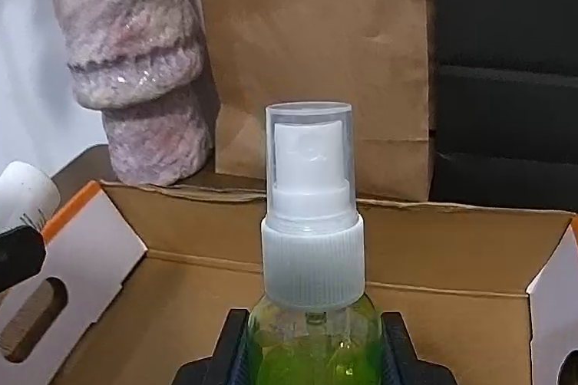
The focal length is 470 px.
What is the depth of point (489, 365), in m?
0.242
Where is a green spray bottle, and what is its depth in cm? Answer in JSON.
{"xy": [315, 329], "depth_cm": 9.7}
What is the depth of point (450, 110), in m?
0.305
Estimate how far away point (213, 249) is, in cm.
33.0
